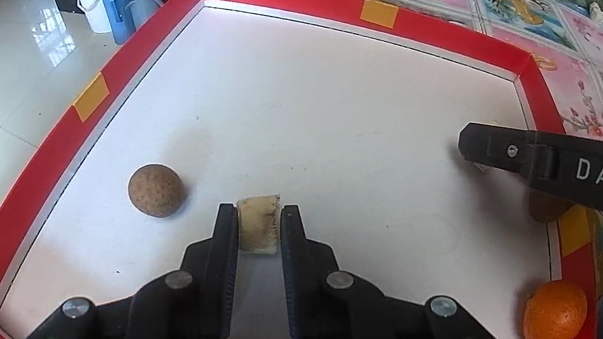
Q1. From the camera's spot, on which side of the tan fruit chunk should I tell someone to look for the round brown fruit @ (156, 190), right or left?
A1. left

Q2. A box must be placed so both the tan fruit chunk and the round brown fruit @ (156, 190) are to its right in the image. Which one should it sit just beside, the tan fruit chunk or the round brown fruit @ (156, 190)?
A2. the round brown fruit

